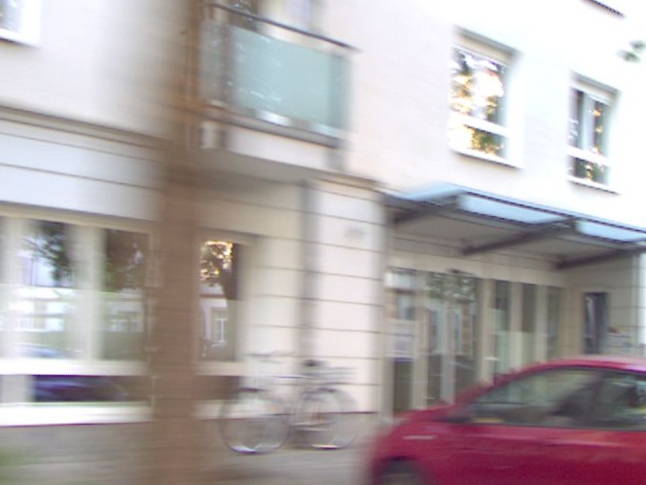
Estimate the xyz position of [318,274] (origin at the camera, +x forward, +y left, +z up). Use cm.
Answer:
(1151, 6, -37)

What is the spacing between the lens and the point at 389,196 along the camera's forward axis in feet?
40.4

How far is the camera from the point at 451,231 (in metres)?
15.3

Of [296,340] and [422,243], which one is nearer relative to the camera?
[296,340]

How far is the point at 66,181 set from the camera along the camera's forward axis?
9.26 meters

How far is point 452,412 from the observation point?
7139 millimetres

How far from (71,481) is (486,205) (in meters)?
7.72

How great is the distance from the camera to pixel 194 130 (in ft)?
9.75

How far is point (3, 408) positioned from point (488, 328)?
7948 mm

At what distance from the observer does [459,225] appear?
1449 centimetres

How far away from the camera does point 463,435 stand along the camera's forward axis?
23.5ft

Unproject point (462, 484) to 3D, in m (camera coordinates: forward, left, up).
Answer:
(7.09, -1.04, -1.72)

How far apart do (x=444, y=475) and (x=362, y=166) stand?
5.56 meters

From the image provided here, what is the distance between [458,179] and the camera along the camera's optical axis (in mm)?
13446

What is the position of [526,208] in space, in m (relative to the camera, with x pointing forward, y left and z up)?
(14.30, -2.91, 0.44)

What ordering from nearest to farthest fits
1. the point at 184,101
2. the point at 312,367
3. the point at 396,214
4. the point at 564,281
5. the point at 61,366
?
the point at 184,101
the point at 61,366
the point at 312,367
the point at 396,214
the point at 564,281

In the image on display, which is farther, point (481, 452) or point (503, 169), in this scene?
point (503, 169)

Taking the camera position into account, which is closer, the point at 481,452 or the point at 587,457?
the point at 587,457

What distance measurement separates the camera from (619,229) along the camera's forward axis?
53.4 ft

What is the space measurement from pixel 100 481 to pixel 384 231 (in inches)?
291

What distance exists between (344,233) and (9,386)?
492cm

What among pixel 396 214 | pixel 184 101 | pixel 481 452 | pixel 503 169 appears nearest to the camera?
pixel 184 101

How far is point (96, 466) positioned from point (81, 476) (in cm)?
66
